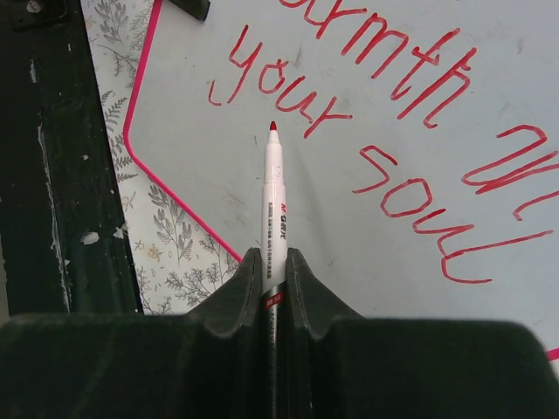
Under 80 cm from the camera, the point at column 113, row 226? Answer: yes
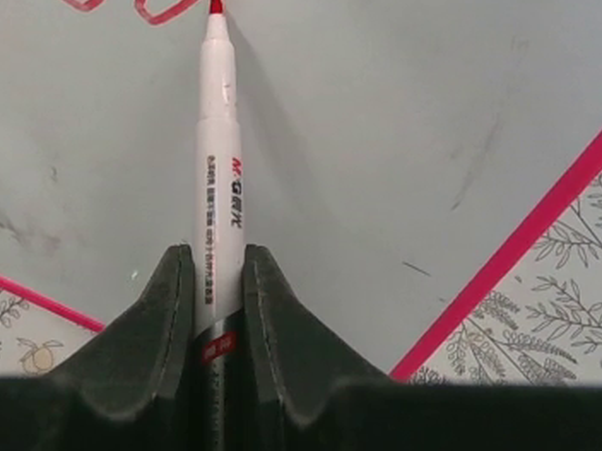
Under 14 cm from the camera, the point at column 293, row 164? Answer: no
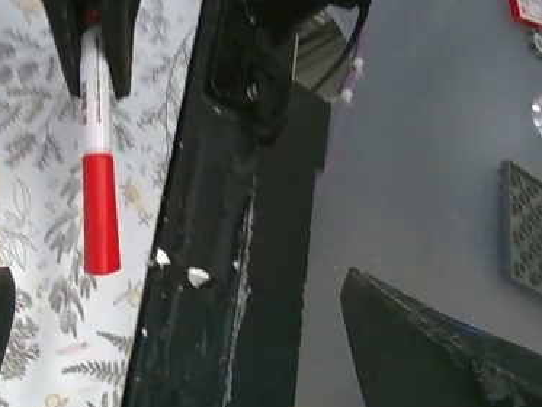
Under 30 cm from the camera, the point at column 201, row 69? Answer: no
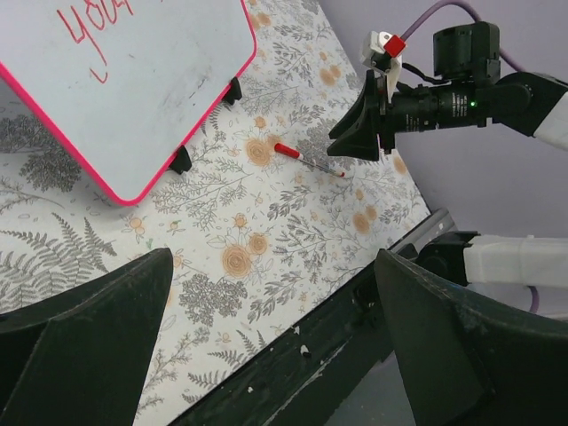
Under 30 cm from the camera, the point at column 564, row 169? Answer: no
